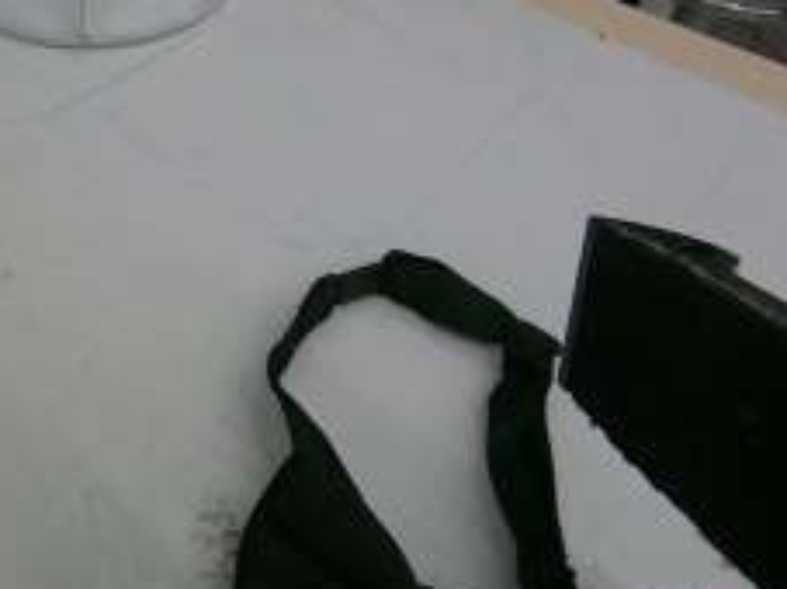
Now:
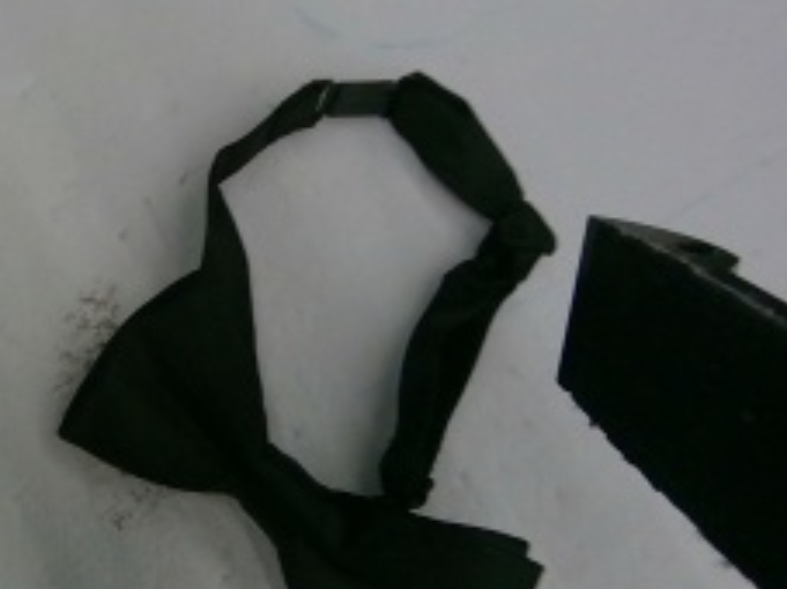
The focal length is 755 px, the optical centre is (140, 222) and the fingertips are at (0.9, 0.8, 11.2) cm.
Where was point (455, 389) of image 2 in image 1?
[549, 491]
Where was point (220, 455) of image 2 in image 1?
out of view
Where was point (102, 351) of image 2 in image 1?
[236, 559]
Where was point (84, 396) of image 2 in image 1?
out of view
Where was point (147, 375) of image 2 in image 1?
[286, 559]
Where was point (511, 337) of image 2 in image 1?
[566, 434]
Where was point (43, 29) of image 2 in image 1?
[84, 307]
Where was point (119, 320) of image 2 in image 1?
[239, 526]
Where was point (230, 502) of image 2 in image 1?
out of view
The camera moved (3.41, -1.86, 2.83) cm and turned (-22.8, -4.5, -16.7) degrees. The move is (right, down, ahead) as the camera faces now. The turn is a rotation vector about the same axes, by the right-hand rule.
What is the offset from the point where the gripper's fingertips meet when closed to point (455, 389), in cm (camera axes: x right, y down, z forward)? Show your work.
Same point in image 1: (549, 491)
Lens distortion: small
Corrected for the turn = (549, 491) rotated by (22.8, 4.5, 16.7) degrees = (540, 296)
Shift in y = 296 - 389 = -93 px
Pixels from centre = 296 - 222 = 74 px
Depth = (focal length × move down - pixels from centre × move ahead) / shift = (755 × (-1.86) - 74 × 2.83) / (-93) = (-1404.3 - 209.42) / (-93) = -1613.72 / (-93) = 17.4 cm
Right of the camera = (x - centre x) × depth / focal length = (455 - 140) × 17.4 / 755 = 7.3 cm
Down from the camera = (y - centre y) × depth / focal length = (389 - 222) × 17.4 / 755 = 3.8 cm
From the fingertips = (right, down, depth) - fingertips = (7.3, 3.8, 17.4) - (0.9, 0.8, 11.2) = (6.4, 3.0, 6.2) cm
Between the fingers? no
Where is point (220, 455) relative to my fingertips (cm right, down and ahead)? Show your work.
Same point in image 1: out of view, so can't triangulate
Depth by eye ≈ 15.8 cm
Right of the camera = (x - centre x) × depth / focal length = (220 - 140) × 15.8 / 755 = 1.7 cm
Down from the camera = (y - centre y) × depth / focal length = (455 - 222) × 15.8 / 755 = 4.9 cm
From the fingertips = (right, down, depth) - fingertips = (1.7, 4.9, 15.8) - (0.9, 0.8, 11.2) = (0.8, 4.1, 4.6) cm
Between the fingers? no
